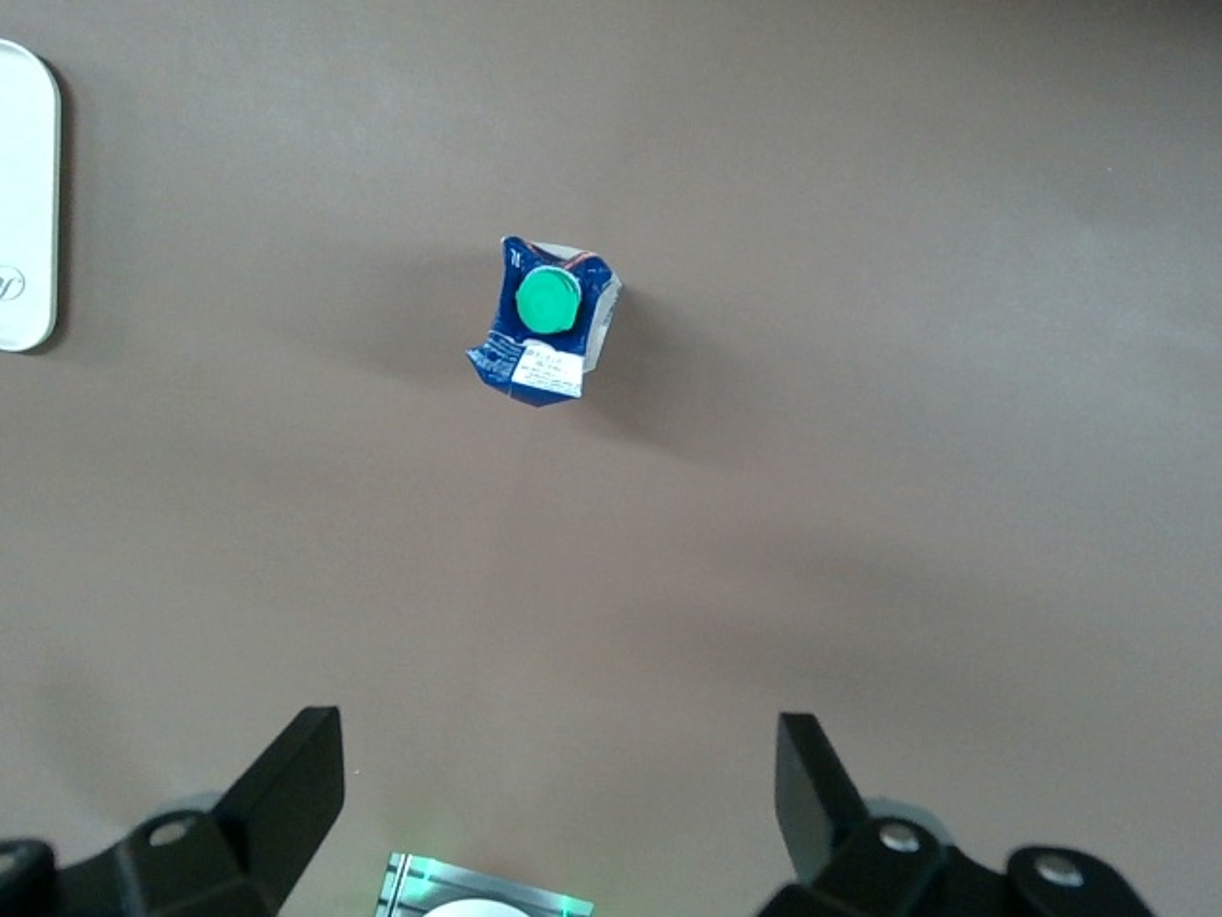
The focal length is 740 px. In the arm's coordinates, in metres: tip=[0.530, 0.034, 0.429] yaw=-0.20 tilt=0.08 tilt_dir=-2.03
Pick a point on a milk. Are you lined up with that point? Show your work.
Milk: at (545, 321)
Spot straight below the gripper: (608, 430)
Offset right in the picture: about -0.026 m
Offset up in the picture: about 0.088 m
Picture right, in the arm's axes = (cos(yaw), sin(yaw)) = (cos(-0.20), sin(-0.20)) = (0.980, -0.199)
Picture up, in the arm's axes = (-sin(yaw), cos(yaw)) = (0.199, 0.980)
Move = offset right * picture right + offset up * picture up = -0.026 * (0.980, -0.199) + 0.088 * (0.199, 0.980) = (-0.008, 0.091) m
Target = tip + move = (0.530, 0.034) + (-0.008, 0.091) = (0.522, 0.125) m
Length of the move = sqrt((-0.008)^2 + 0.091^2) = 0.091 m
Lined up (within 0.02 m)? 0.091 >= 0.02, so no
